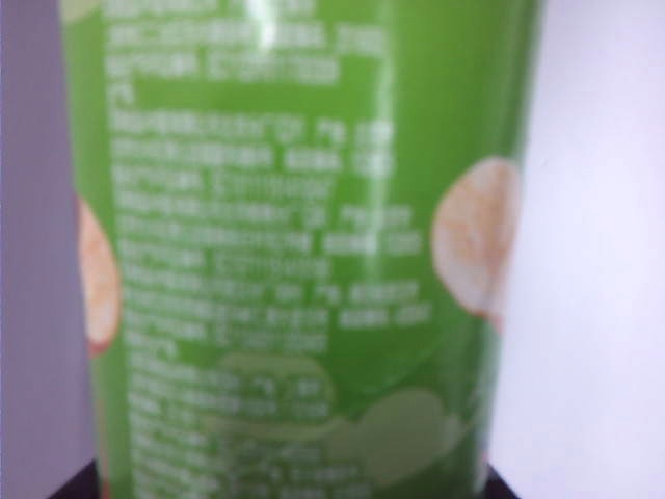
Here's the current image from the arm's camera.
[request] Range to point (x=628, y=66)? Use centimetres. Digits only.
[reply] 24.5
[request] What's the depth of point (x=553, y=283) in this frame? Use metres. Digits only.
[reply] 0.252
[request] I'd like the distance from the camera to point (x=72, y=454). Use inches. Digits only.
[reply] 14.7
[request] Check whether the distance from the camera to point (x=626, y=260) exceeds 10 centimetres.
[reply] Yes.
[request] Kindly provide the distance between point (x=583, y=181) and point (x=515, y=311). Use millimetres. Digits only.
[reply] 77
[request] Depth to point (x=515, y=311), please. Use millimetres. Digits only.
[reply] 258
